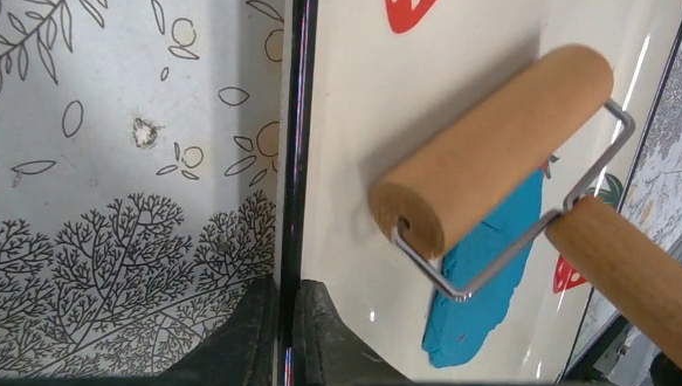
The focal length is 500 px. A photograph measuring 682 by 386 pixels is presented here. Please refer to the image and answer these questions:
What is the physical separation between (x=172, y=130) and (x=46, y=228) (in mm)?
35

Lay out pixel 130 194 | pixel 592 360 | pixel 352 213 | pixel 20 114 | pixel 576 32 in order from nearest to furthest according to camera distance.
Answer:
pixel 20 114 → pixel 130 194 → pixel 352 213 → pixel 576 32 → pixel 592 360

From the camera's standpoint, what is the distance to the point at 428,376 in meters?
0.248

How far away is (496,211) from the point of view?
9.02 inches

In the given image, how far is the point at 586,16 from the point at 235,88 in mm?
184

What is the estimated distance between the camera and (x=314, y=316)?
0.343 feet

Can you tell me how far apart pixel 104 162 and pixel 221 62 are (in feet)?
0.117

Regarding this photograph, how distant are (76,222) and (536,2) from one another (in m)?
0.182

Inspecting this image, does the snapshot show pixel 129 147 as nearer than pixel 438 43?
Yes

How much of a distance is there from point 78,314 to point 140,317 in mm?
16

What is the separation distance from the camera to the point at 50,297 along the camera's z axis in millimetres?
106

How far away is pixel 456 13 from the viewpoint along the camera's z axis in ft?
0.559

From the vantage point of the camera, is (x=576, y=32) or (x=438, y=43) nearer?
(x=438, y=43)

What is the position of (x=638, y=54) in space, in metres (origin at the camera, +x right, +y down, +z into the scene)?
(0.164, -0.076, 0.298)

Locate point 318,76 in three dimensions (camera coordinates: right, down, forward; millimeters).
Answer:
(-6, -31, 137)

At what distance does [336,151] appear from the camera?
0.151 metres

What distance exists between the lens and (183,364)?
0.258 feet

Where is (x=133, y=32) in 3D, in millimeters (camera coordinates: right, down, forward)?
(-43, -33, 102)

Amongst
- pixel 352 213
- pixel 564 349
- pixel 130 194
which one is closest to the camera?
pixel 130 194

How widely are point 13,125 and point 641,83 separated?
335 millimetres

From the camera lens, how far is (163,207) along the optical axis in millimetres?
119

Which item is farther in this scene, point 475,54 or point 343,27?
point 475,54

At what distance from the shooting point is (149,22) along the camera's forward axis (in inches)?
4.08
